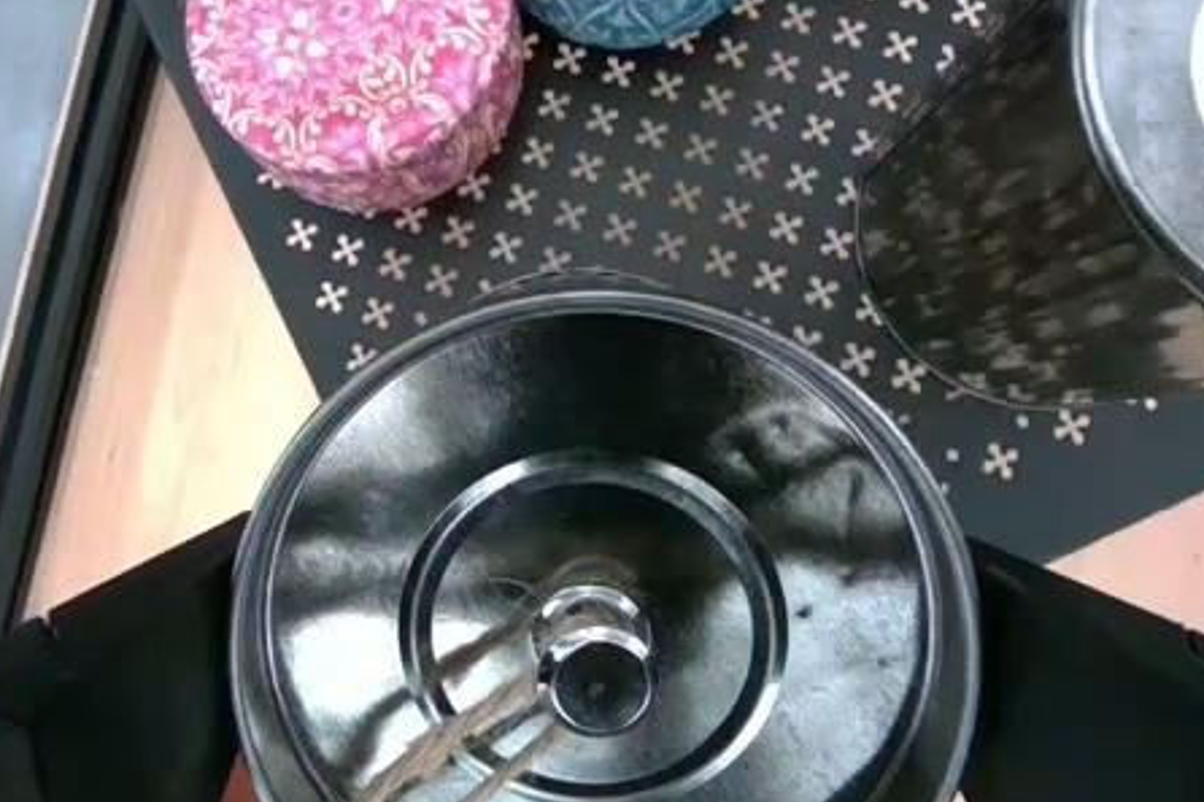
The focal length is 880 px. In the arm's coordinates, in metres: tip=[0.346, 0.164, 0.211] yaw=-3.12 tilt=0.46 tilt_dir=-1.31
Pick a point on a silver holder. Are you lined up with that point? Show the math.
Silver holder: at (600, 622)
Going straight down, the gripper lands at: (577, 552)
Gap right in the image ≈ 0.003 m
Gap up in the image ≈ -0.004 m
Image right, in the arm's axes = (cos(yaw), sin(yaw)) = (cos(-3.12), sin(-3.12)) = (-1.000, -0.022)
Image up, in the arm's axes = (-sin(yaw), cos(yaw)) = (0.022, -1.000)
Move = gap right × image right + gap up × image up = 0.003 × (-1.000, -0.022) + (-0.004) × (0.022, -1.000) = (-0.003, 0.004) m
Goal = tip + move = (0.346, 0.164) + (-0.003, 0.004) = (0.343, 0.168) m
Length of the move = √((-0.003)² + 0.004²) = 0.005 m
Lined up (within 0.02 m)? 0.005 < 0.02, so yes
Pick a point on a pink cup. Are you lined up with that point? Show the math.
Pink cup: at (354, 41)
Going straight down, the gripper lands at: (577, 552)
Gap right in the image ≈ -0.040 m
Gap up in the image ≈ 0.089 m
Image right, in the arm's axes = (cos(yaw), sin(yaw)) = (cos(-3.12), sin(-3.12)) = (-1.000, -0.022)
Image up, in the arm's axes = (-sin(yaw), cos(yaw)) = (0.022, -1.000)
Move = gap right × image right + gap up × image up = -0.040 × (-1.000, -0.022) + 0.089 × (0.022, -1.000) = (0.042, -0.088) m
Goal = tip + move = (0.346, 0.164) + (0.042, -0.088) = (0.388, 0.076) m
Length of the move = √(0.042² + (-0.088)²) = 0.098 m
Lined up (within 0.02 m)? 0.098 ≥ 0.02, so no
